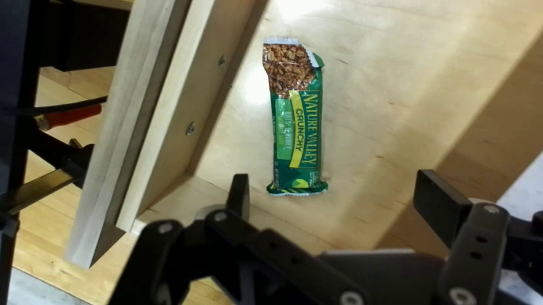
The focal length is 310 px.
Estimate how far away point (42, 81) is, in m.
1.07
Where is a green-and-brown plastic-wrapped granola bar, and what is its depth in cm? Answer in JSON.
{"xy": [293, 65], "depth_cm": 24.4}
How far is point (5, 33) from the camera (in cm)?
20.1
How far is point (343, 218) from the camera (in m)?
0.30
